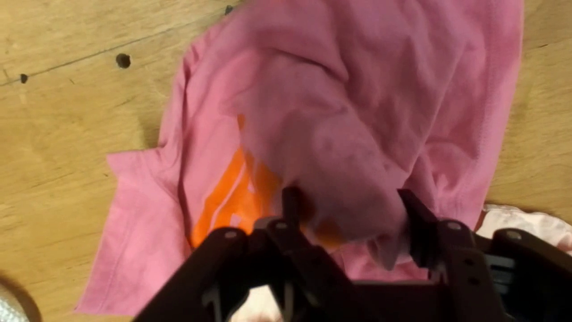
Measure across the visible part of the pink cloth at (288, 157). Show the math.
Actual span ≈ 26.0 cm
Endpoints: (108, 157), (497, 157)
Apparent span = 497 − 108 = 389 px
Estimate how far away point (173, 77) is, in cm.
22.0
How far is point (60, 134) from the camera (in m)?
0.234
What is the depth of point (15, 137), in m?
0.235
